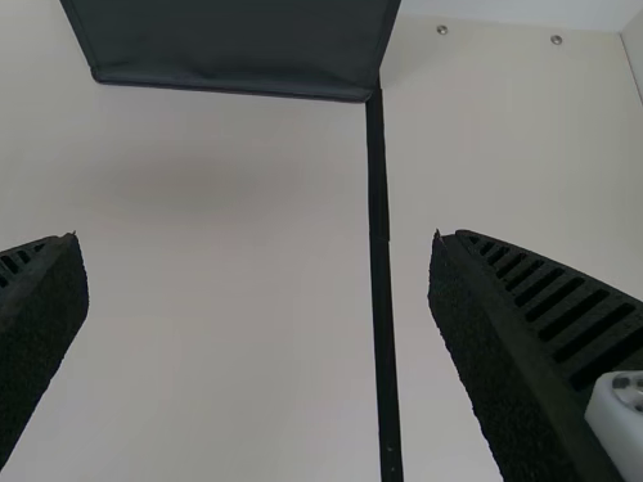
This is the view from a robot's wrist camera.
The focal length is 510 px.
How far into the scene is the spot at pixel (302,274), counting from the camera, in centimeters? 45.9 centimeters
depth from camera for the spot at pixel (310,48)
Answer in centimeters. 47.1 centimeters
How far does the spot at pixel (362,229) lie from the point of view of this shot, in centimeters? 48.3 centimeters
